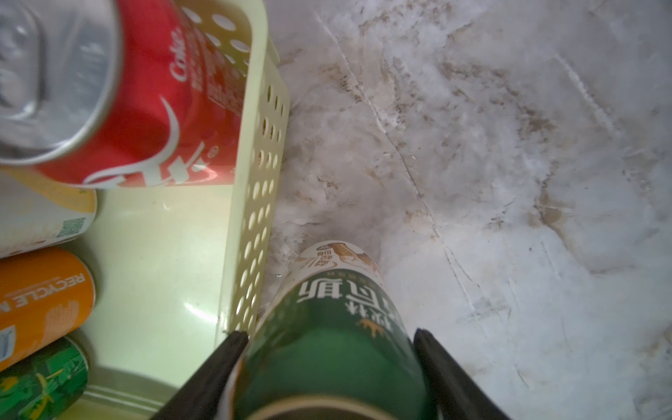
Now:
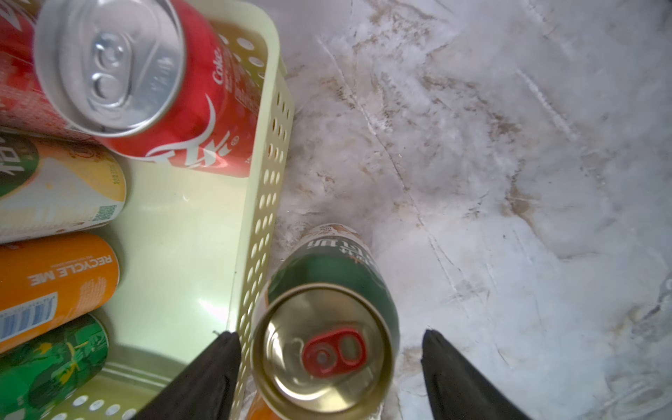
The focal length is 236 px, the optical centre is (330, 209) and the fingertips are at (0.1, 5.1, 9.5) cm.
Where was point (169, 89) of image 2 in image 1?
[99, 90]
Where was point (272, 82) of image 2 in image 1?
[259, 74]
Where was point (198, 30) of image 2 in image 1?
[144, 0]
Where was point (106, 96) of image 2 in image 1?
[10, 102]
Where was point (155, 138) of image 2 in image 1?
[90, 161]
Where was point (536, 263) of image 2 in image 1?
[564, 278]
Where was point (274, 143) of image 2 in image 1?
[265, 148]
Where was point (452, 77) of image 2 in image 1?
[476, 63]
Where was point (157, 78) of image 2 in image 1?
[82, 75]
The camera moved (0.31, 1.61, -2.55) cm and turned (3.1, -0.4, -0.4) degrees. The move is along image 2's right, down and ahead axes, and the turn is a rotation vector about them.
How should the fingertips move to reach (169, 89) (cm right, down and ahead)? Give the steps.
In image 1: (99, 90)
Lens distortion: small
Without the rotation = (99, 90) rotated by (-3.1, 0.4, 0.4) degrees = (109, 105)
Parallax in x = 109 − 169 = -60 px
Pixels from centre = 109 − 330 = -221 px
Depth = (focal length × move right − pixels from centre × move ahead) / parallax = (236 × 0.31 − (-221) × (-2.55)) / (-60) = (73.16 − 563.55) / (-60) = -490.39 / (-60) = 8.2 cm
Right of the camera ≈ -5.6 cm
Down from the camera ≈ -3.9 cm
From the fingertips = (right, down, depth) − fingertips = (-5.6, -3.9, 8.2) − (0.1, 5.1, 9.5) = (-5.7, -9.0, -1.3) cm
Between the fingers? no
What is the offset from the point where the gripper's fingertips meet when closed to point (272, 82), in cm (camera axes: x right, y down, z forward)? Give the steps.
In image 1: (259, 74)
Lens distortion: small
Without the rotation = (259, 74) rotated by (-3.1, 0.4, 0.4) degrees = (264, 90)
Parallax in x = 264 − 272 = -8 px, too small to triangulate
Depth by eye ≈ 11.3 cm
Right of the camera ≈ -2.8 cm
Down from the camera ≈ -5.6 cm
From the fingertips = (right, down, depth) − fingertips = (-2.8, -5.6, 11.3) − (0.1, 5.1, 9.5) = (-2.9, -10.7, 1.8) cm
Between the fingers? no
